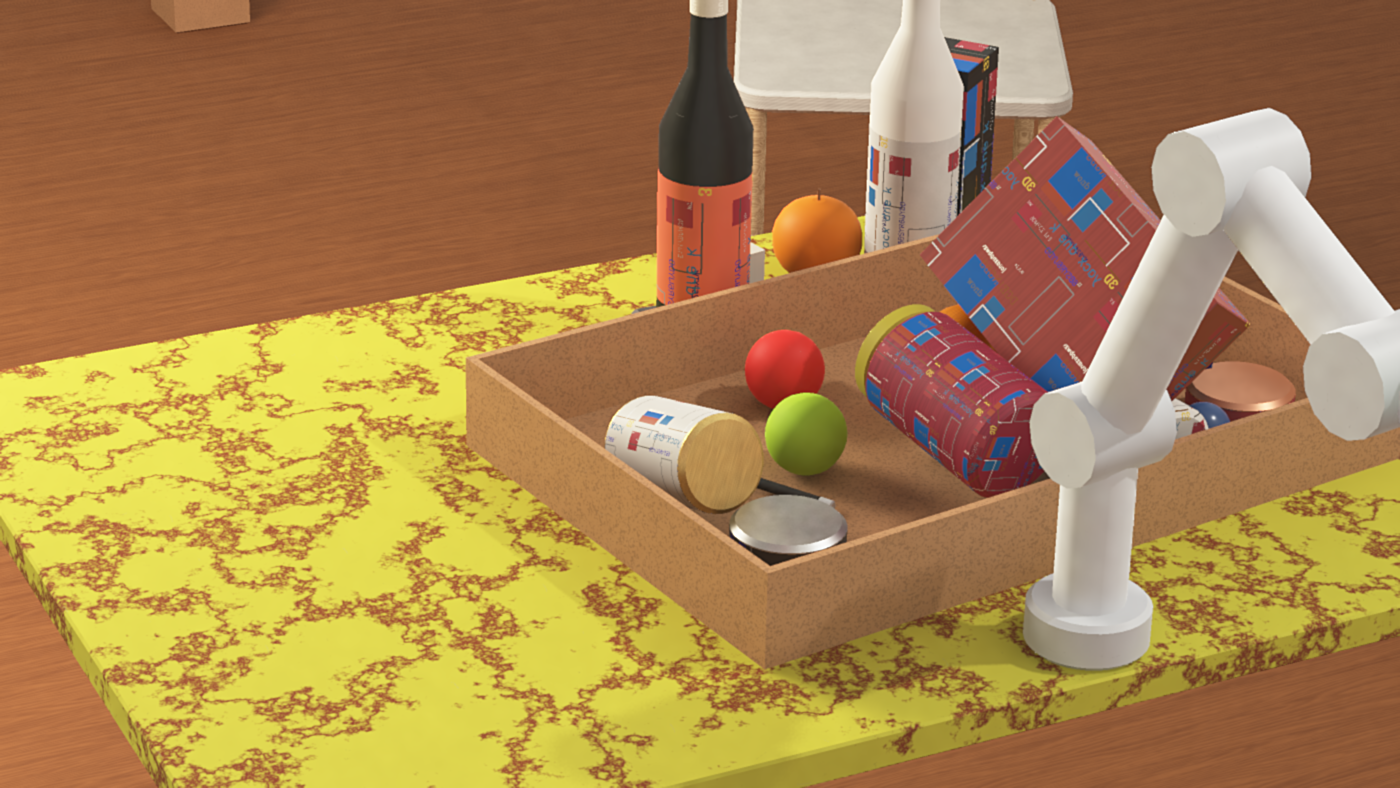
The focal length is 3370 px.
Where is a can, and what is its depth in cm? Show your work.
Pixel: (689, 451)
Endpoints: (674, 497), (695, 405)
Size in the image = sqrt((695 - 674)^2 + (497 - 405)^2) = 94 px
True size ≈ 6.8 cm
Distance from the camera = focal length * true size / size in the image = 3370 * 6.8 / 94 = 243.8 cm
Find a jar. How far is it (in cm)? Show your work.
Pixel: (952, 398)
Endpoints: (920, 446), (996, 353)
Size in the image = sqrt((996 - 920)^2 + (446 - 353)^2) = 120 px
True size ≈ 8.7 cm
Distance from the camera = focal length * true size / size in the image = 3370 * 8.7 / 120 = 244.3 cm
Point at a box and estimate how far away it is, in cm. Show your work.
Pixel: (1060, 262)
Endpoints: (984, 335), (1130, 187)
Size in the image = sqrt((1130 - 984)^2 + (335 - 187)^2) = 208 px
True size ≈ 15.4 cm
Distance from the camera = focal length * true size / size in the image = 3370 * 15.4 / 208 = 249.5 cm
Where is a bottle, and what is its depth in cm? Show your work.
Pixel: (704, 171)
Endpoints: (658, 153), (752, 155)
Size in the image = sqrt((752 - 658)^2 + (155 - 153)^2) = 94 px
True size ≈ 7.5 cm
Distance from the camera = focal length * true size / size in the image = 3370 * 7.5 / 94 = 268.9 cm
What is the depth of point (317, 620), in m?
2.35
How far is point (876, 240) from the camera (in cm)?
282.9
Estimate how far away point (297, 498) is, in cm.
251.7
